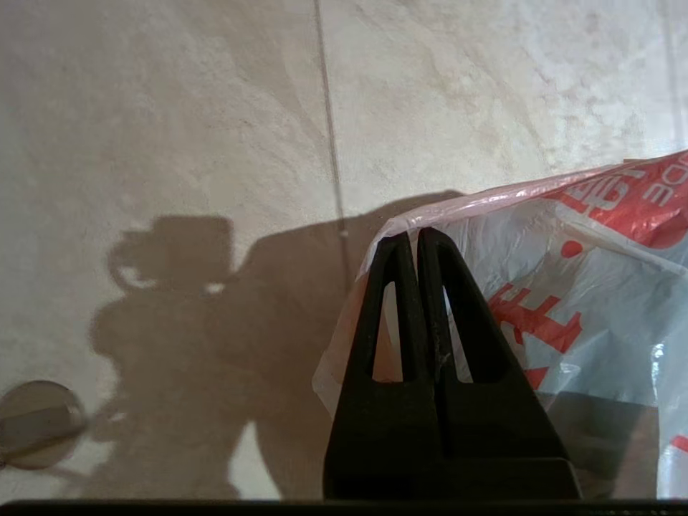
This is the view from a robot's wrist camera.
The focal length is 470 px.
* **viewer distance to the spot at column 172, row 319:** 344mm
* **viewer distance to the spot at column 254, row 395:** 348mm
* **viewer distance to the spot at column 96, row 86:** 345mm
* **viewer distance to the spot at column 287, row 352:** 352mm
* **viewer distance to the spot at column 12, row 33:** 339mm
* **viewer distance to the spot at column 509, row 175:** 378mm
